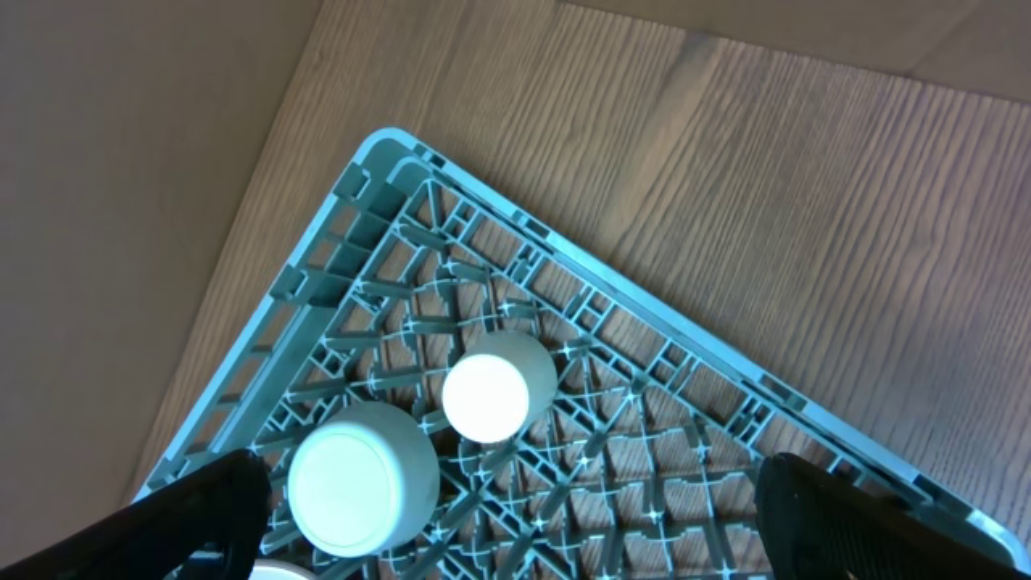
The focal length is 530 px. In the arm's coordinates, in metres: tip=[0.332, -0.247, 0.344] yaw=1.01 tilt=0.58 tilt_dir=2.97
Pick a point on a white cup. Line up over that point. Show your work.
White cup: at (503, 379)
Spot straight below the gripper: (614, 371)
Error right in the picture ≈ -0.062 m
Error up in the picture ≈ 0.000 m
Picture right, in the arm's axes = (cos(yaw), sin(yaw)) = (cos(1.01), sin(1.01)) = (0.532, 0.847)
Picture up, in the arm's axes = (-sin(yaw), cos(yaw)) = (-0.847, 0.532)
Move = error right × picture right + error up × picture up = -0.062 × (0.532, 0.847) + 0.000 × (-0.847, 0.532) = (-0.033, -0.053) m
Target = tip + move = (0.332, -0.247) + (-0.033, -0.053) = (0.299, -0.300) m
Distance to move = √((-0.033)² + (-0.053)²) = 0.062 m
Lined up before moving (within 0.02 m)? 0.062 ≥ 0.02, so no
